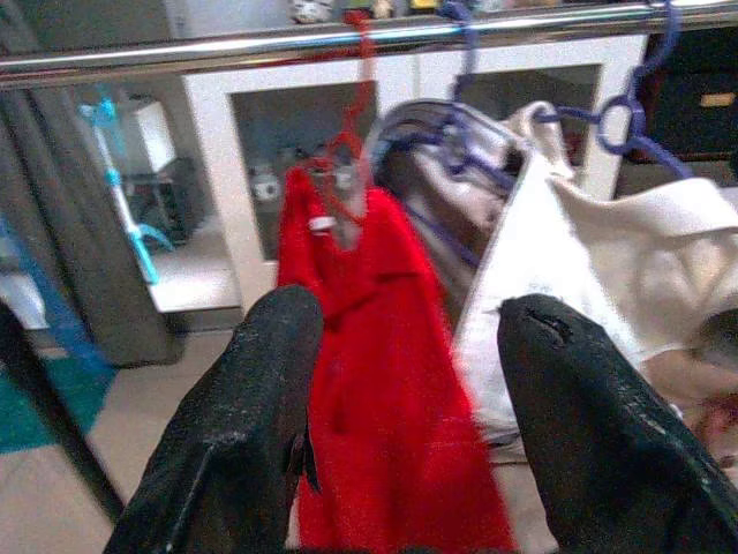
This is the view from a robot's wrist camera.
### Check which of the point at column 269, row 499 and the point at column 393, row 166 is farther from the camera.
the point at column 393, row 166

### How much distance separates the camera from the point at column 275, row 516? Roughly is fine. Don't use digits.
seven centimetres

### Identify whichever of the point at column 75, row 120 and the point at column 684, row 255 lies farther from the camera.
the point at column 75, row 120

### Is the point at column 531, row 29 less than 60 centimetres away from where the picture was taken? Return a boolean.
true

